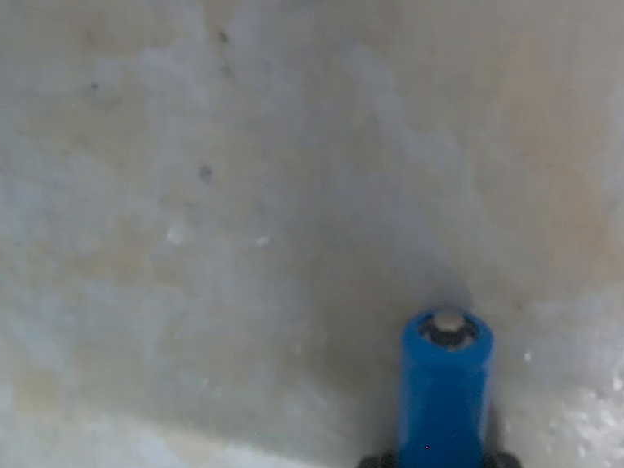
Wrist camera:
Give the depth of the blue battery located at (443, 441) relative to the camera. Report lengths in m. about 0.081m
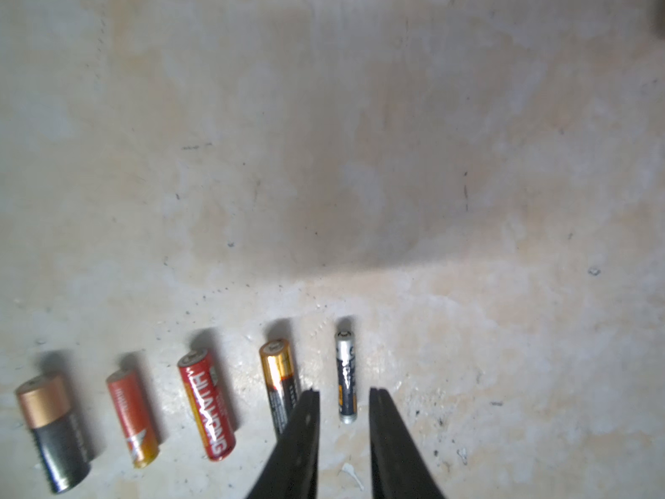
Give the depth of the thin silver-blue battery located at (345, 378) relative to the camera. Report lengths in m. about 0.138m
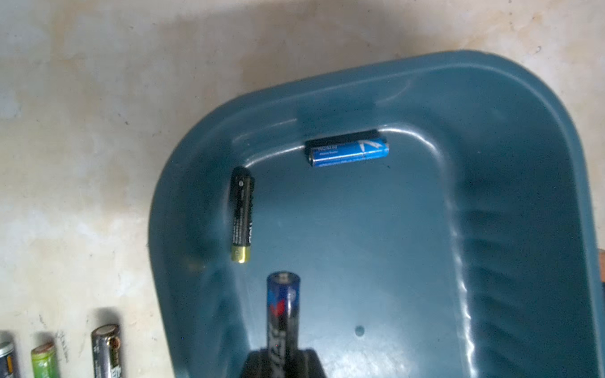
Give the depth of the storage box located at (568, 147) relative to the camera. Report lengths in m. about 0.114m
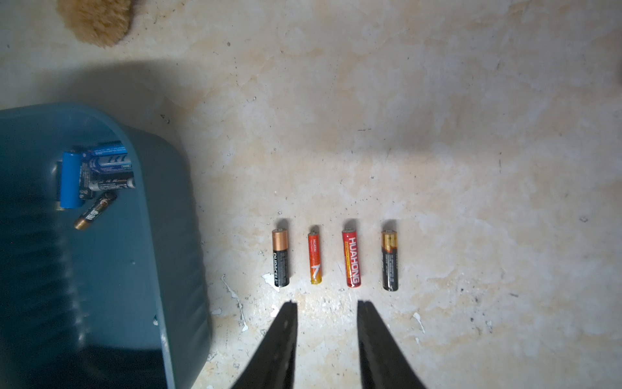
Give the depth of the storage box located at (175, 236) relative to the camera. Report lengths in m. about 0.176m
